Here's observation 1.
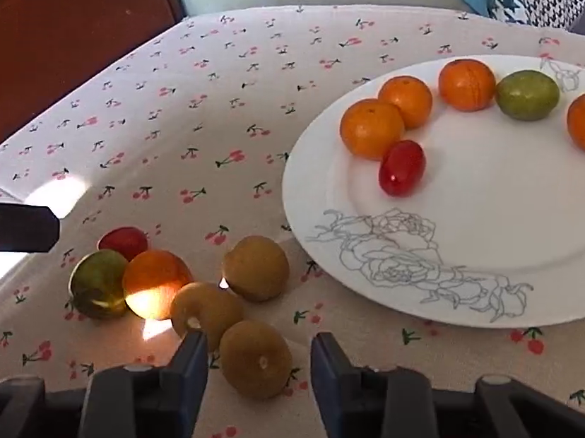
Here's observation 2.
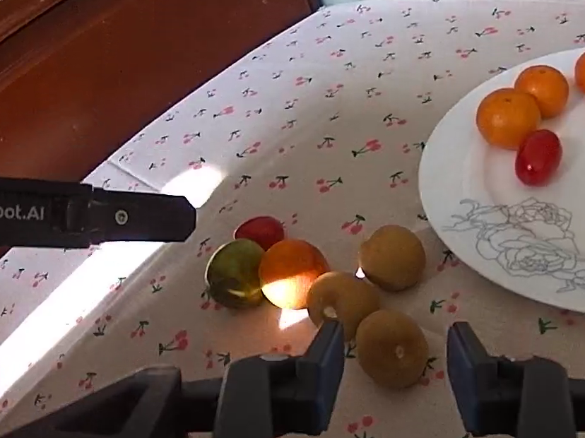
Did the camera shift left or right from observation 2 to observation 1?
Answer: Right
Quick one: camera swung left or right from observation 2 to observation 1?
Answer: Right
